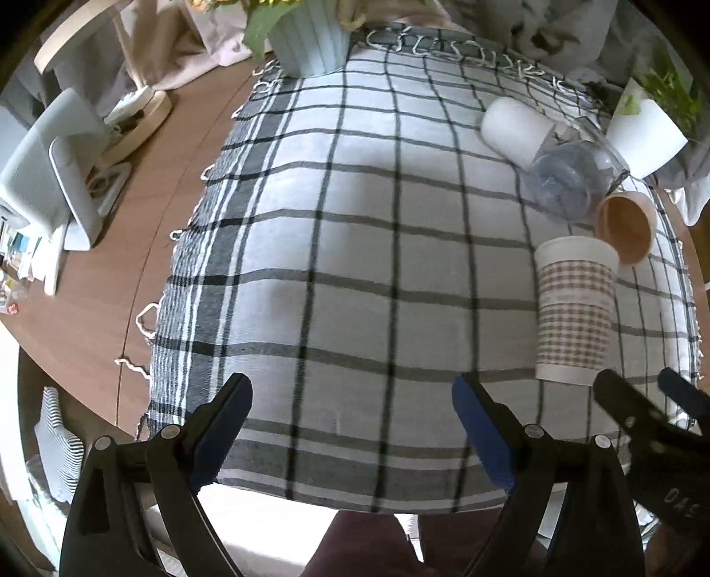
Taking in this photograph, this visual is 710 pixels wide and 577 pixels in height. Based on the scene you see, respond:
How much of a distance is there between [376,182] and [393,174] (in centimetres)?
1.8

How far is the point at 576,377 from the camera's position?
0.435 feet

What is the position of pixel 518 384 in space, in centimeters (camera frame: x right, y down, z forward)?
(11.9, 5.9, 16.3)

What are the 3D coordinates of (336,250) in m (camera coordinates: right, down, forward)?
(-0.011, -0.036, 0.197)

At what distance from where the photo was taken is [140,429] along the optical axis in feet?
0.539

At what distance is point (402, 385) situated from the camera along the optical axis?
0.553 ft

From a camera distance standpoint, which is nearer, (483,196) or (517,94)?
(483,196)

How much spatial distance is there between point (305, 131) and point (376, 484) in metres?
0.313

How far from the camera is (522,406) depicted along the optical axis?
0.158m

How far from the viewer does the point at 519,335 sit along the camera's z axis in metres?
0.173

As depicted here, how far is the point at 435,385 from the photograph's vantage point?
167 mm

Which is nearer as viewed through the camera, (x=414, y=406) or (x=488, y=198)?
(x=414, y=406)

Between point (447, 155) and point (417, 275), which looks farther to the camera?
point (447, 155)

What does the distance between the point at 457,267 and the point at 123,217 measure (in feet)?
1.194

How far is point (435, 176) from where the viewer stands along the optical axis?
0.709 ft

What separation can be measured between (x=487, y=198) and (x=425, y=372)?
0.525 ft

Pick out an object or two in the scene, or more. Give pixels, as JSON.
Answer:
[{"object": "desk", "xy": [102, 284]}]

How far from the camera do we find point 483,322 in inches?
7.00
